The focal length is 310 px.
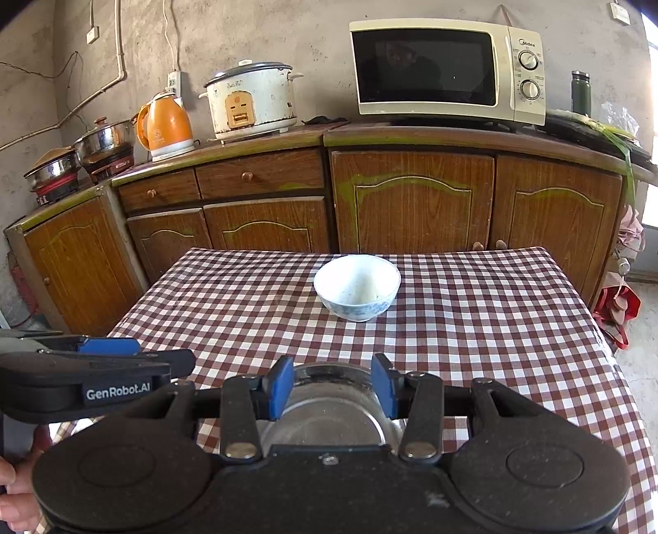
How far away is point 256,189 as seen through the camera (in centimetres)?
73.8

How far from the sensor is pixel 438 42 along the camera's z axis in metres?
0.481

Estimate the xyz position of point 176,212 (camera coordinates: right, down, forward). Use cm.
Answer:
(-46.9, -22.6, 83.2)

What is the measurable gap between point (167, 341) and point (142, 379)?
15.77 inches

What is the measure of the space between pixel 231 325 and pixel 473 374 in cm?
37.9

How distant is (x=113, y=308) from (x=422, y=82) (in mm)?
1275

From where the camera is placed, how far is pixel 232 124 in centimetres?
74.5

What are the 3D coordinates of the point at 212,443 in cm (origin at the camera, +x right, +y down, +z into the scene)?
(-13.8, 18.4, 30.8)

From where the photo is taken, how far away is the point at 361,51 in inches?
21.30

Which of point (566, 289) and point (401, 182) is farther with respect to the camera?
point (401, 182)

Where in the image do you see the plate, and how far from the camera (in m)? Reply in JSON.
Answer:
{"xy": [329, 407], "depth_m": 0.336}

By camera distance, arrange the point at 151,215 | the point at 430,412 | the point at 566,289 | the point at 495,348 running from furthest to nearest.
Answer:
1. the point at 151,215
2. the point at 566,289
3. the point at 495,348
4. the point at 430,412

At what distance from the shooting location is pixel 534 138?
0.515 metres

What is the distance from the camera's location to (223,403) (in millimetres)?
76

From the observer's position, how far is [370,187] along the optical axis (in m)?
0.656

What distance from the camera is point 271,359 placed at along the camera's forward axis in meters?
0.420

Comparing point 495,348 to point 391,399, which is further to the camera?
point 495,348

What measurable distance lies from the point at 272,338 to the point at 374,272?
0.192 metres
